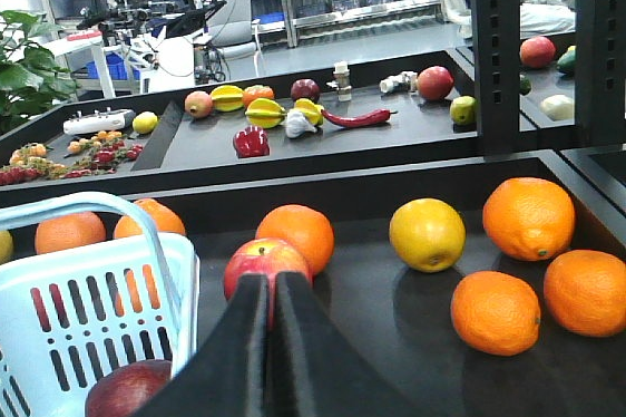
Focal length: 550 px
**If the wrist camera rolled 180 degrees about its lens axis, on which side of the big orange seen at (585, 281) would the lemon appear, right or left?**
right

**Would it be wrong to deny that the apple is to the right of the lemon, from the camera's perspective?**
no

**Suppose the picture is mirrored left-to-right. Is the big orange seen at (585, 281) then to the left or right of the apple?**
left

